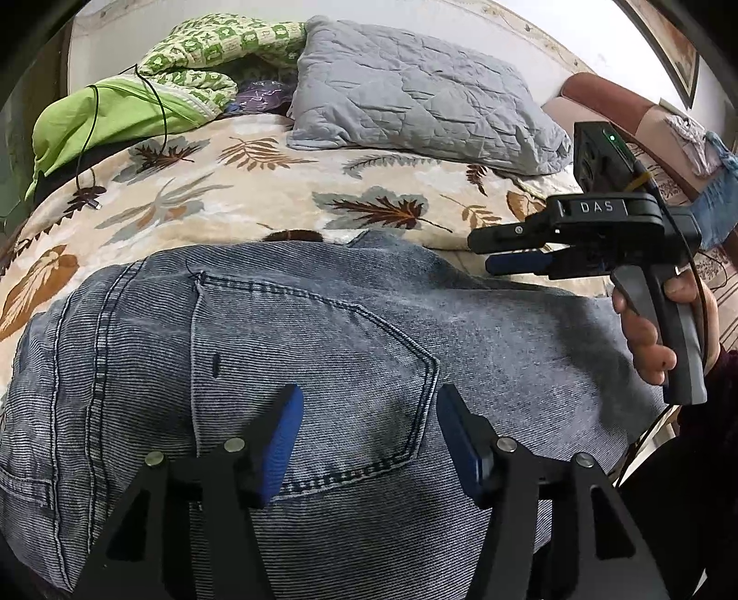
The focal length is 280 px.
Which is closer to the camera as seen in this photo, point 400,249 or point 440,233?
point 400,249

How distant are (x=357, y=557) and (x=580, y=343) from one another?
0.224 meters

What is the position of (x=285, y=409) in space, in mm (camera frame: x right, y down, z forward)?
(-30, 33, 95)

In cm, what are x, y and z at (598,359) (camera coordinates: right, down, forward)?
(19.6, 3.5, 18.0)

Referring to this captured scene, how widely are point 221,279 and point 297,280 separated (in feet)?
0.154

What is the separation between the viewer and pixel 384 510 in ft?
0.333

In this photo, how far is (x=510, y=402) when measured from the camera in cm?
15.3

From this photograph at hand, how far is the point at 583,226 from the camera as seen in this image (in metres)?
0.119

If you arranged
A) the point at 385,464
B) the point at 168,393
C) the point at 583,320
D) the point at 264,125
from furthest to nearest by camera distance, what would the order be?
the point at 264,125 → the point at 583,320 → the point at 385,464 → the point at 168,393

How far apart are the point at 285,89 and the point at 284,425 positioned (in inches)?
27.93

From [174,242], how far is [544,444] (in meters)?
0.309

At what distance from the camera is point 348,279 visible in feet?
0.605

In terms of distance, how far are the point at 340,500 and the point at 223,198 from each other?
0.975 feet

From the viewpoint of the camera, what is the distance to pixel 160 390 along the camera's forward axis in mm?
91

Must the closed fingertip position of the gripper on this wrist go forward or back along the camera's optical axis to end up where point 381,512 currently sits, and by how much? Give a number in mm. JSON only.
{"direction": "back", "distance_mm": 30}

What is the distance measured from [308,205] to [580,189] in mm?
599

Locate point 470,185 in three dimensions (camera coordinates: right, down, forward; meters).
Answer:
(0.177, -0.229, 0.430)

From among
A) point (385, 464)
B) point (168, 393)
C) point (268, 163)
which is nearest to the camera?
point (168, 393)

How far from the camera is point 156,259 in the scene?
128 millimetres

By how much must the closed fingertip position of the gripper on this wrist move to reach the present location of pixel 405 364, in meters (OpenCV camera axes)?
(0.021, -0.009, 0.025)

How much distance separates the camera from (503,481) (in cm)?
6.1

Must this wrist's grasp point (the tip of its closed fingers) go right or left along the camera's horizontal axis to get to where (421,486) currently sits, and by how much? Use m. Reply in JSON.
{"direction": "right", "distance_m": 0.025}

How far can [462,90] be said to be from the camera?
409 mm

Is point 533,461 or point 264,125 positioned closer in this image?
point 533,461

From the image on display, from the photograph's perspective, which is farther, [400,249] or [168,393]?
[400,249]

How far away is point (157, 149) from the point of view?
30.9 centimetres

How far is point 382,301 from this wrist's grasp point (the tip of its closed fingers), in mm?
68
